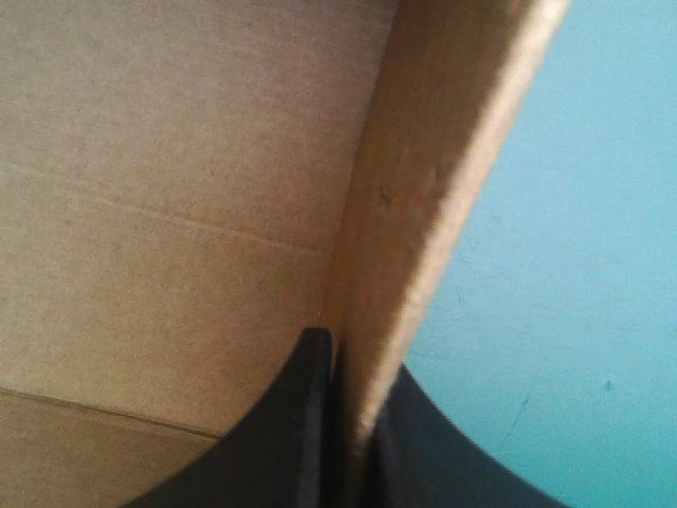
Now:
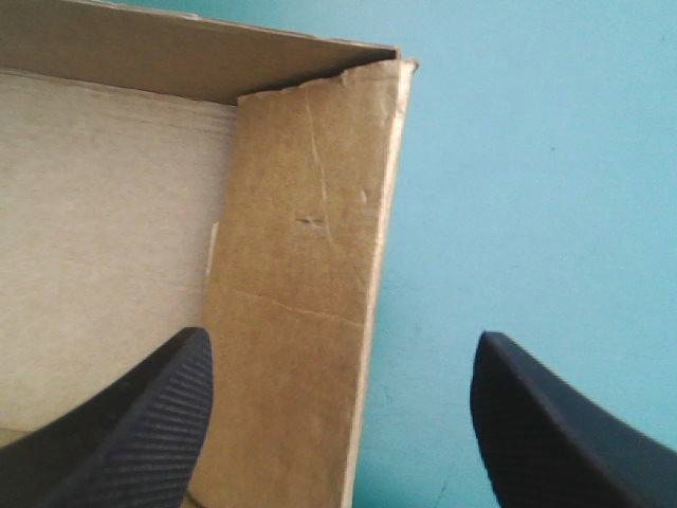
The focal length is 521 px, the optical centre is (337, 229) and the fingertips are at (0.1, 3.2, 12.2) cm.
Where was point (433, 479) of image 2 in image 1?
[513, 391]
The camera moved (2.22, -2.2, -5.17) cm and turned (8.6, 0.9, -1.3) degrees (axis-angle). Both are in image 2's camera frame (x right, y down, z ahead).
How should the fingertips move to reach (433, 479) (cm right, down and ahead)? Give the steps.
In image 1: (513, 391)
Lens distortion: small
With the camera's turn undone = (513, 391) rotated by (-8.6, -0.9, 1.3) degrees = (510, 485)
Parallax in x = 510 - 433 = 77 px
Pixels from centre = 510 - 337 = 173 px
Depth = (focal length × move right - pixels from centre × move ahead) / parallax = (521 × 2.22 - 173 × (-5.17)) / 77 = (1156.62 - (-894.41)) / 77 = 2051.03 / 77 = 26.6 cm
Right of the camera ≈ 4.8 cm
Down from the camera ≈ 12.6 cm
Offset = (right, down, depth) - fingertips = (4.8, 12.6, 26.6) - (0.1, 3.2, 12.2) = (4.7, 9.4, 14.4) cm
Would closing now pinch that exact spot? no
